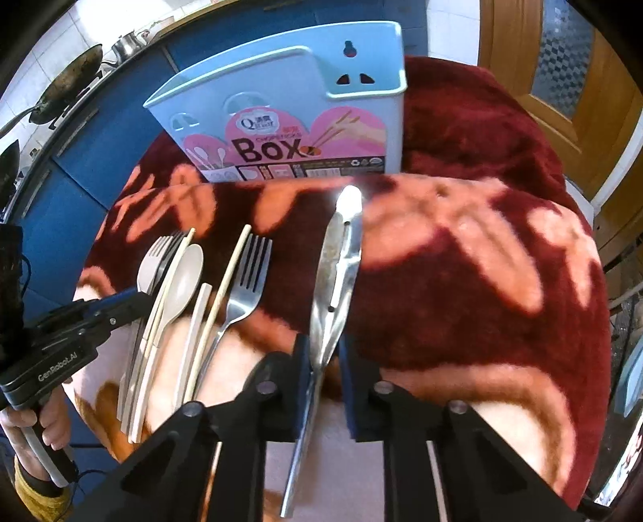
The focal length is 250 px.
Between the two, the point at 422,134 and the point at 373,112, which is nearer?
the point at 373,112

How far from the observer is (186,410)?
63 millimetres

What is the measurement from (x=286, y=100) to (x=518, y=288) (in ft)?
0.590

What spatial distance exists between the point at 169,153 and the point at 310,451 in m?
0.381

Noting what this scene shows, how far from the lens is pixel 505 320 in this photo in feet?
0.363

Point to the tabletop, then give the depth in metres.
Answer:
(462,281), 0.125 metres

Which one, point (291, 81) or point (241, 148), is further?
point (241, 148)

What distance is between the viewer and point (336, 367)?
12.3cm

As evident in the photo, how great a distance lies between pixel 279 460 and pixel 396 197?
0.179 meters

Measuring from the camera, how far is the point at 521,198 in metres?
0.131

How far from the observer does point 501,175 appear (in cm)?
16.4

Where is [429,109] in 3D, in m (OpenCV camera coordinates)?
(0.111, -0.176, 0.193)

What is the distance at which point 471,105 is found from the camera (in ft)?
0.601

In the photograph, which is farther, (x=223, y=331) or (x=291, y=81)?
(x=223, y=331)

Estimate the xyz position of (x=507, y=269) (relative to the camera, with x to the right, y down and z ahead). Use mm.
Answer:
(114, -6, 120)

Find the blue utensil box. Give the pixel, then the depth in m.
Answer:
(289, 105), 0.121 m

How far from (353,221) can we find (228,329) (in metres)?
0.103

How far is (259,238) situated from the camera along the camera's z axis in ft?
0.501

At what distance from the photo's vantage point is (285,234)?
16.2 cm
